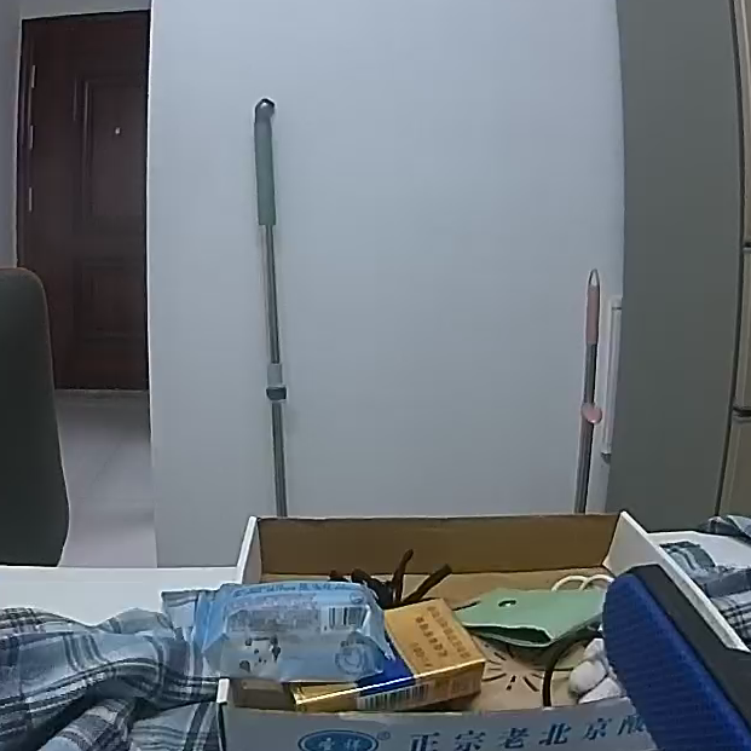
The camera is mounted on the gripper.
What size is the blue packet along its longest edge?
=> About 8.0 cm
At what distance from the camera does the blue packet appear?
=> About 29.0 cm
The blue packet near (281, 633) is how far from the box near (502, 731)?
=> About 10.1 cm
